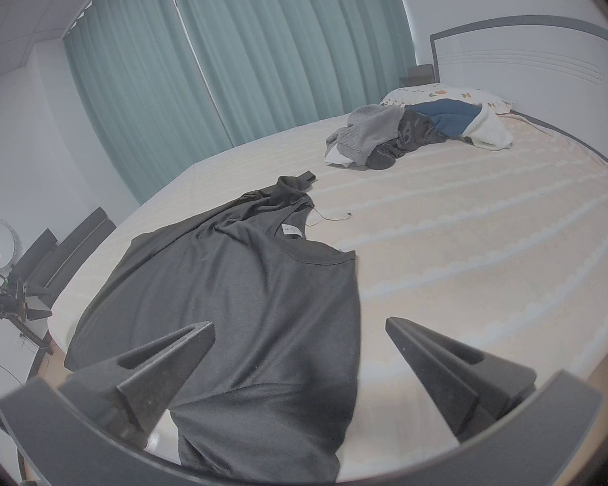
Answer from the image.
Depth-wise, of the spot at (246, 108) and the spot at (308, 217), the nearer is the spot at (308, 217).
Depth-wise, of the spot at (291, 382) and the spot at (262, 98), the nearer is the spot at (291, 382).
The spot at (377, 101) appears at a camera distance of 4.2 ft.
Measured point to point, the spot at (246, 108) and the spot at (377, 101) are 3.6 ft apart.
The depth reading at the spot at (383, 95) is 4.1 ft.
